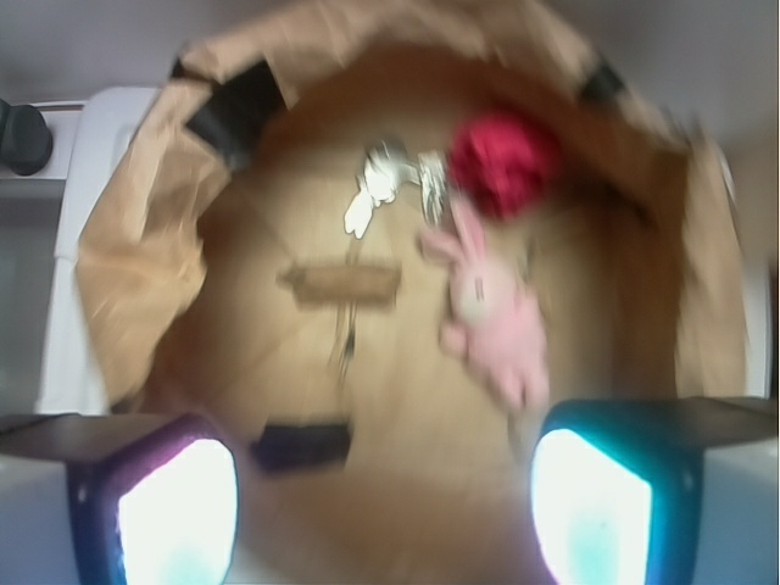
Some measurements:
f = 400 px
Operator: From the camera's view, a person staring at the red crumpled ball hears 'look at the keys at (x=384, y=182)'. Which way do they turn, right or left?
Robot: left
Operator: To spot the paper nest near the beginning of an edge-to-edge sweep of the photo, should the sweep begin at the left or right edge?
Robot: left
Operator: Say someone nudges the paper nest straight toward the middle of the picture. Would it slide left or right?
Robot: right
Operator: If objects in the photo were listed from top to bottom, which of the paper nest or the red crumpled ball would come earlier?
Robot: the red crumpled ball
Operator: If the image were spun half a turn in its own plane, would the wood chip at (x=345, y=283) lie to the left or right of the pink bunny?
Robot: right
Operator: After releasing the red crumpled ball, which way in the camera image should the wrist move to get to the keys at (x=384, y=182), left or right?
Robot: left
